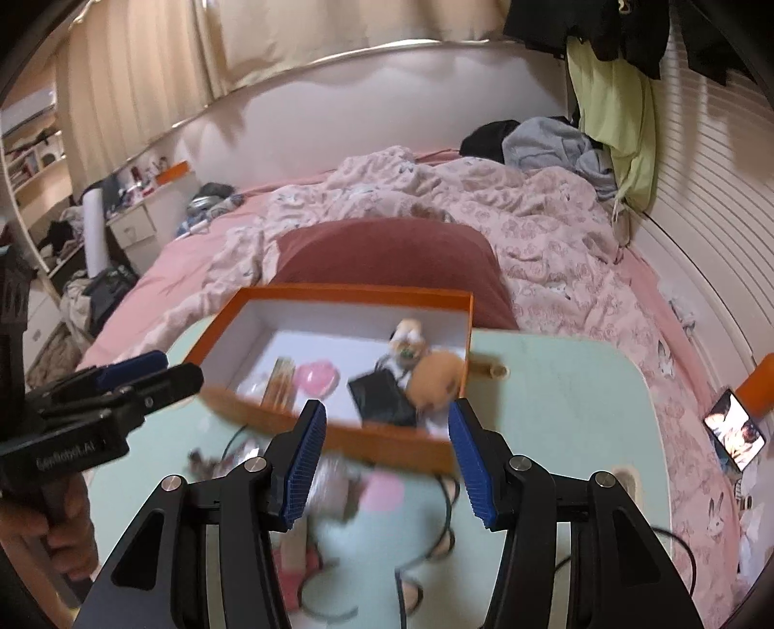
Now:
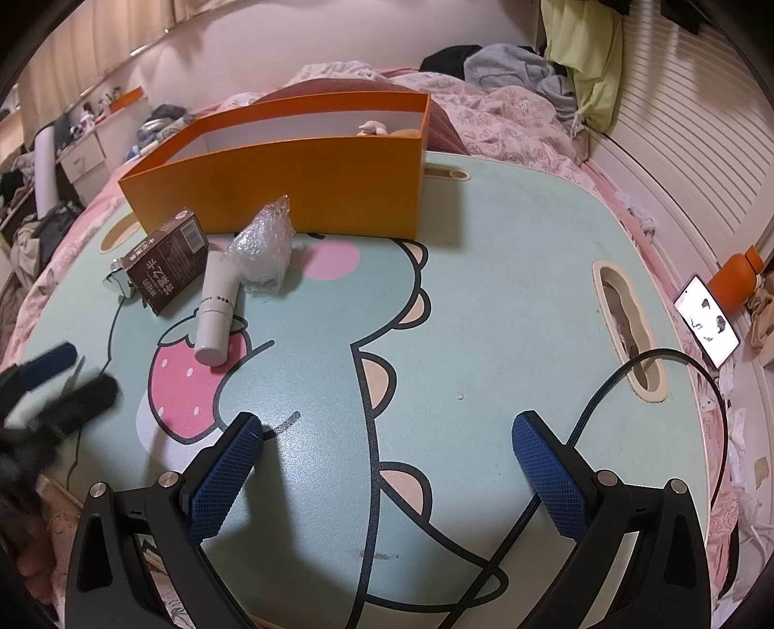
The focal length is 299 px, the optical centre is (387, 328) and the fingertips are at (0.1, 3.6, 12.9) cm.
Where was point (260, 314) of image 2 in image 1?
[328, 536]
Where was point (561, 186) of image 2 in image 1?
[597, 357]
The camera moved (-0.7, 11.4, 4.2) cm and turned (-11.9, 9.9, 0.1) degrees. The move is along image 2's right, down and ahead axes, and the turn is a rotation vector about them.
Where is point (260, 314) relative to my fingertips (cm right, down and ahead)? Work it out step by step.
Match in image 1: (328, 536)
Lens distortion: too large to triangulate
Depth by eye ≈ 14.3 cm
Right of the camera ≈ -6.5 cm
Down from the camera ≈ -0.8 cm
From the fingertips = (right, down, depth) - fingertips = (-6.5, -0.8, 14.3) - (0.1, 3.6, 12.9) = (-6.6, -4.4, 1.4) cm
If I closed now, would that point be between the fingertips? no
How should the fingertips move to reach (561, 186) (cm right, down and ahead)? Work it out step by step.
Match in image 1: (597, 357)
Lens distortion: too large to triangulate
Depth by eye ≈ 23.0 cm
Right of the camera ≈ 16.9 cm
Down from the camera ≈ -13.8 cm
From the fingertips = (right, down, depth) - fingertips = (16.9, -13.8, 23.0) - (0.1, 3.6, 12.9) = (16.8, -17.4, 10.1) cm
If I closed now, would that point be between the fingertips? no
